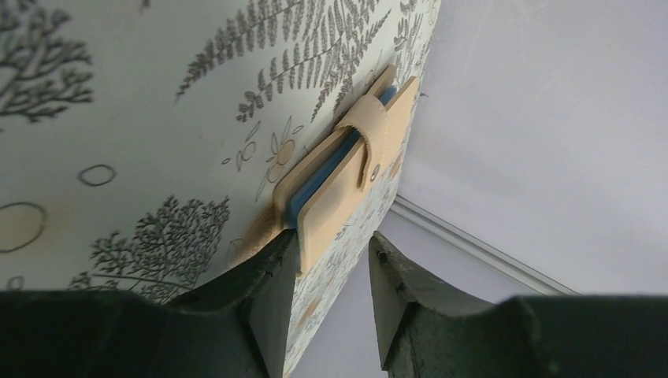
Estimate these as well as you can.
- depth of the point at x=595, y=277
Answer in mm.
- Around 471 mm
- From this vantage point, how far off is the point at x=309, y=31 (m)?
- Around 0.096 m
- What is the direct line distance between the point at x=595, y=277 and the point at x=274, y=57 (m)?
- Around 0.563 m
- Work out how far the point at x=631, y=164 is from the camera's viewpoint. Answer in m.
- Around 0.251 m
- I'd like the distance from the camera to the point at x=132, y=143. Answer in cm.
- Around 6.2 cm
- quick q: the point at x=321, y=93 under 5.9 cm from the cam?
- No
